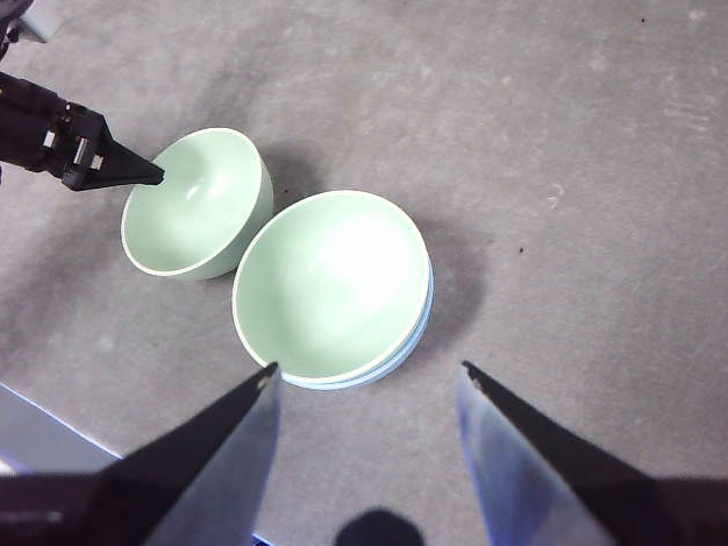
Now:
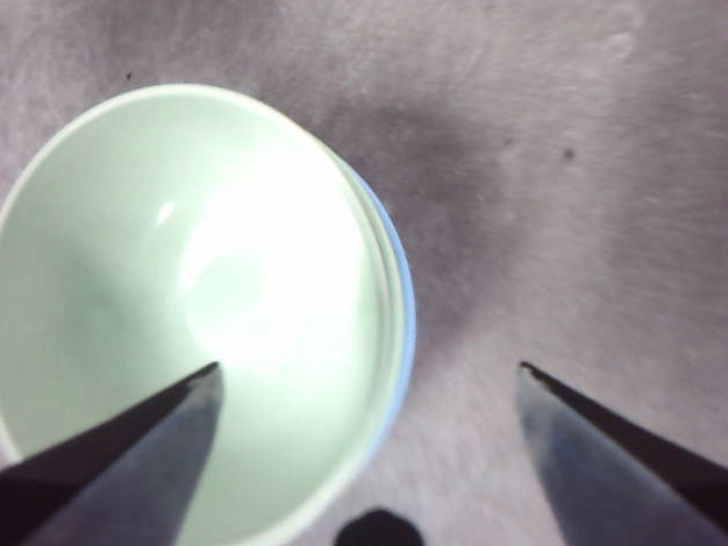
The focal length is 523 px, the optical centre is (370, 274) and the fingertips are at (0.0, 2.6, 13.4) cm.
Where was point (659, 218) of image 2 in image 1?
[564, 283]
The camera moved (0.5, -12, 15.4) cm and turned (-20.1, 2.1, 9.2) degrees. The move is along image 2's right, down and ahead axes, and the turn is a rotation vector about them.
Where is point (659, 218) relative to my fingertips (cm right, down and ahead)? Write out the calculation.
Match in image 1: (564, 283)
Lens distortion: small
With the camera's turn undone = (564, 283) rotated by (20.1, -2.1, -9.2) degrees = (538, 62)
Shift in y = 62 - 218 = -156 px
Pixels from centre = 62 - 274 = -212 px
Depth = (focal length · move down - pixels from centre · move ahead) / shift = (523 · (-12) - (-212) · 15.4) / (-156) = (-6276 - (-3264.8)) / (-156) = -3011.2 / (-156) = 19.3 cm
Right of the camera = (x - centre x) · depth / focal length = (659 - 370) · 19.3 / 523 = 10.7 cm
Down from the camera = (y - centre y) · depth / focal length = (218 - 274) · 19.3 / 523 = -2.1 cm
Offset = (right, down, depth) - fingertips = (10.7, -2.1, 19.3) - (0.0, 2.6, 13.4) = (10.7, -4.7, 5.9) cm
Is that point where the fingertips would close? no
